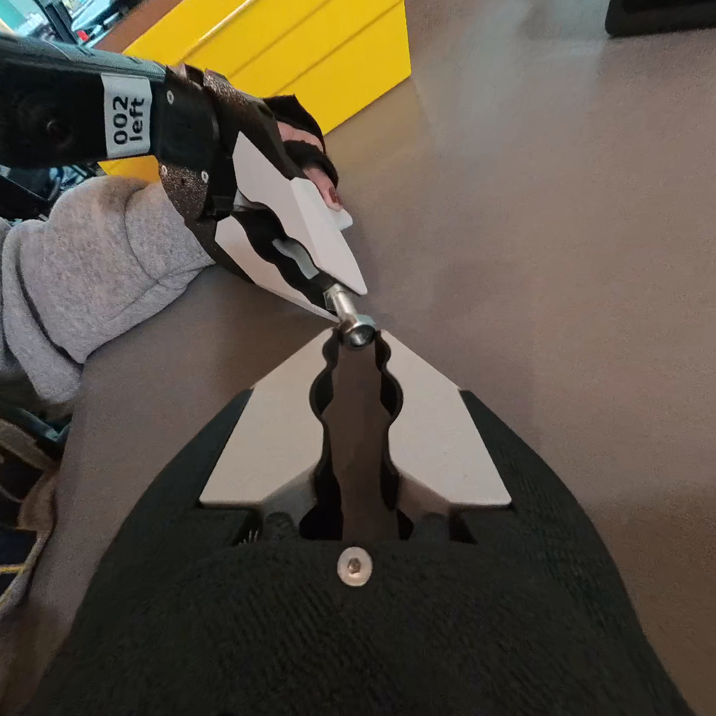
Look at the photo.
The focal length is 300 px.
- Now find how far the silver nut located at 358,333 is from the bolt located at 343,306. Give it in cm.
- The distance is about 2.2cm.
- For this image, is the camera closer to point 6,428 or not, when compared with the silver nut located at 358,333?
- No.
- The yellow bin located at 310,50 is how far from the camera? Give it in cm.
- Approximately 24.0cm.
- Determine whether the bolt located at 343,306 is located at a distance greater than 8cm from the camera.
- Yes.
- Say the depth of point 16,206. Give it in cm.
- It's about 176.1cm away.
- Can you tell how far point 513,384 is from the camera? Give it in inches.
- Close to 5.5in.
